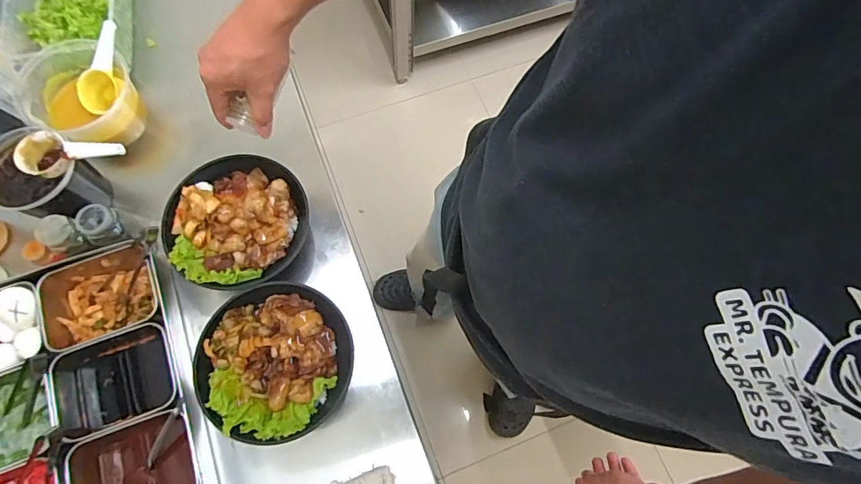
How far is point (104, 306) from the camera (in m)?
0.548
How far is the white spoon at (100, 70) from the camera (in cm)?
64.1
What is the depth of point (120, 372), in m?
0.520
